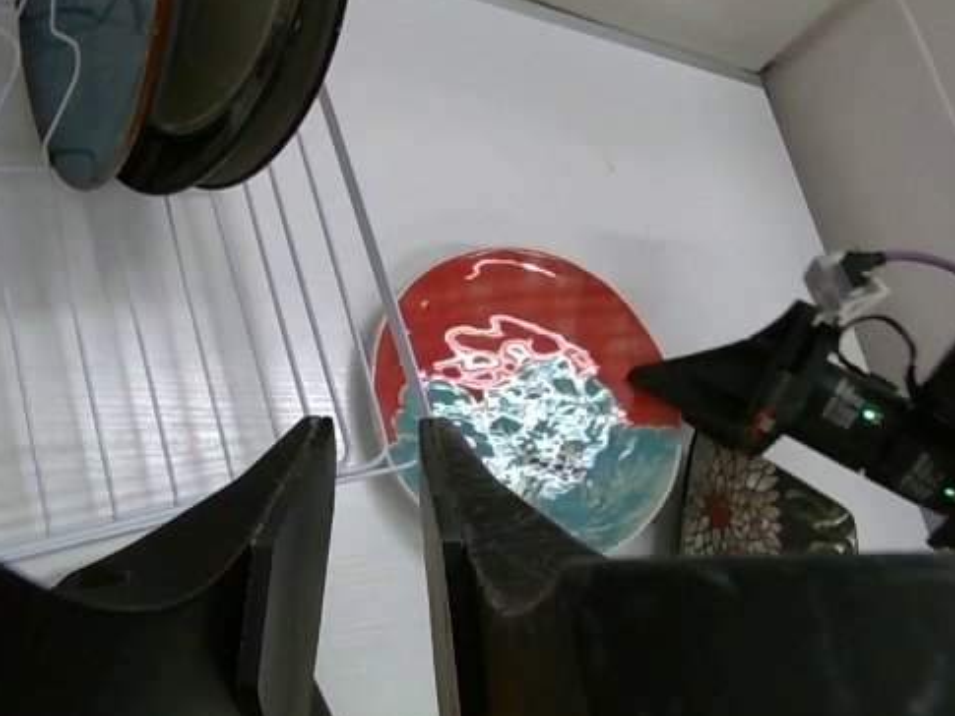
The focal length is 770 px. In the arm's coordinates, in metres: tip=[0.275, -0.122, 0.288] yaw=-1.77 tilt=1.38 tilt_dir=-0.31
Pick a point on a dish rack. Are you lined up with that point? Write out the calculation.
Dish rack: pixel (24, 364)
Where the gripper would land if it went straight down: (121, 607)
Offset right in the image: about -0.065 m
Offset up in the image: about 0.113 m
Image right, in the arm's axes = (cos(yaw), sin(yaw)) = (cos(-1.77), sin(-1.77)) = (-0.198, -0.980)
Image up, in the arm's axes = (-sin(yaw), cos(yaw)) = (0.980, -0.198)
Move = offset right * image right + offset up * image up = -0.065 * (-0.198, -0.980) + 0.113 * (0.980, -0.198) = (0.124, 0.041) m
New position = tip + move = (0.275, -0.122) + (0.124, 0.041) = (0.399, -0.081) m
Length of the move = sqrt(0.124^2 + 0.041^2) = 0.131 m
Lined up (within 0.02 m)? 0.131 >= 0.02, so no
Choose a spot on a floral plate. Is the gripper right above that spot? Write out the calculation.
Floral plate: pixel (526, 345)
Where the gripper would land if it went straight down: (121, 607)
Offset right in the image: about 0.243 m
Offset up in the image: about 0.188 m
Image right, in the arm's axes = (cos(yaw), sin(yaw)) = (cos(-1.77), sin(-1.77)) = (-0.198, -0.980)
Image up, in the arm's axes = (-sin(yaw), cos(yaw)) = (0.980, -0.198)
Move = offset right * image right + offset up * image up = 0.243 * (-0.198, -0.980) + 0.188 * (0.980, -0.198) = (0.136, -0.275) m
New position = tip + move = (0.275, -0.122) + (0.136, -0.275) = (0.411, -0.397) m
Length of the move = sqrt(0.136^2 + (-0.275)^2) = 0.307 m
Lined up (within 0.02 m)? 0.307 >= 0.02, so no
